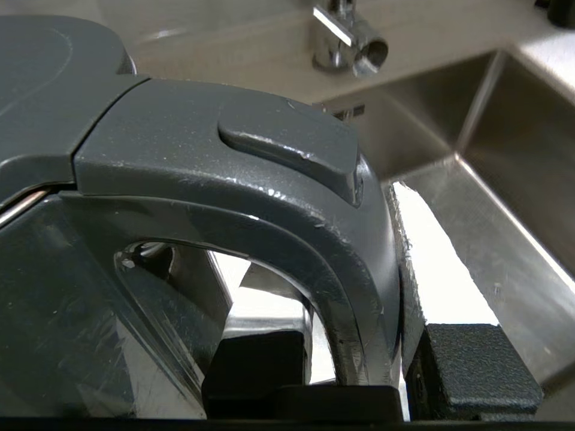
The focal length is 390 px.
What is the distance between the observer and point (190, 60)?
451mm

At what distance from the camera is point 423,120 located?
0.555 metres

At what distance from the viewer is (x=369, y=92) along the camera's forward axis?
0.480 m

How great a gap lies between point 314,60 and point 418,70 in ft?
0.442

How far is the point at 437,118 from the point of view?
22.29 inches

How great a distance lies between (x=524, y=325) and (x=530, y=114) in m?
0.295

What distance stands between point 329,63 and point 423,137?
222 mm

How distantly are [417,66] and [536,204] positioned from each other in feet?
0.907

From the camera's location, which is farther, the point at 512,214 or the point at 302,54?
the point at 512,214

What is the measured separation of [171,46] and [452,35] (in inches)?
14.38

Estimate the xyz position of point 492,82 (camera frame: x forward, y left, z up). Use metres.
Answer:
(0.546, -0.297, 0.193)

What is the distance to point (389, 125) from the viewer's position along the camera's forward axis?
1.757 ft

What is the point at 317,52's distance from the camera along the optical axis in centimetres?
45.5

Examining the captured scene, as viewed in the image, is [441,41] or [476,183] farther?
[476,183]

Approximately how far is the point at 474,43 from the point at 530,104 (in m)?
0.114

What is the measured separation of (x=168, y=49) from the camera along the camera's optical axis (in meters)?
0.435

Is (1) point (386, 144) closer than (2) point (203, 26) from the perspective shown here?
No

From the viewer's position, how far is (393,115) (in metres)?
0.527

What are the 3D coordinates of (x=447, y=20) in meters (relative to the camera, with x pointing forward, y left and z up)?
(0.531, -0.224, 0.273)

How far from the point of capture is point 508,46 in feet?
1.679

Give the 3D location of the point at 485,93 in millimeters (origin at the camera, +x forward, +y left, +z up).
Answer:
(562, -295, 182)
